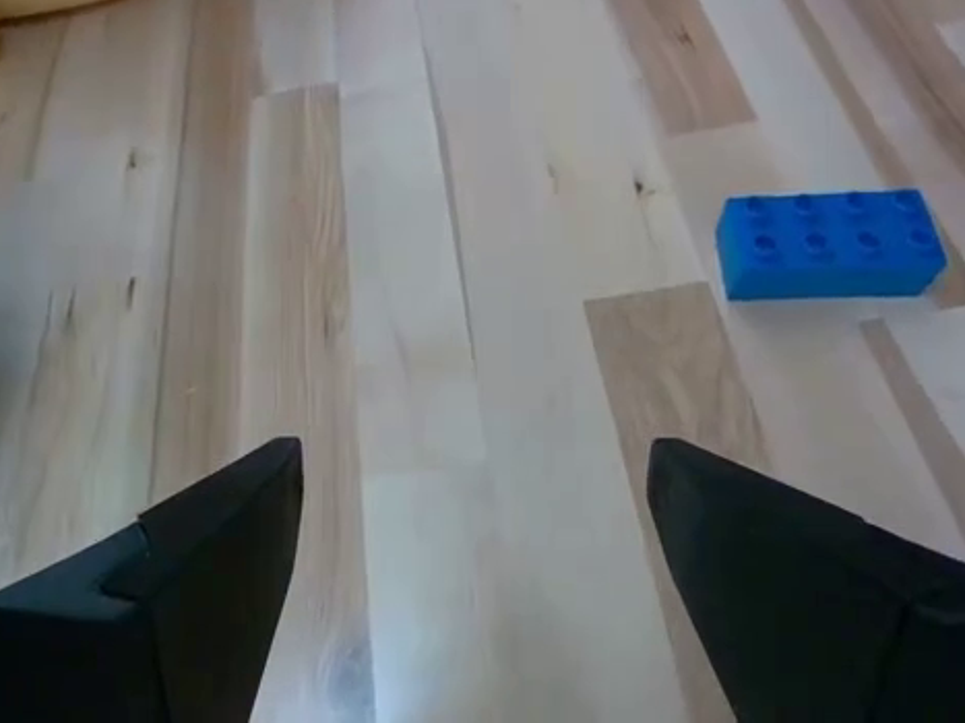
The distance from the camera to the blue block @ (813,244) is 22.5 cm.
To grasp the blue block @ (813,244), the gripper must open about 3.5 cm.
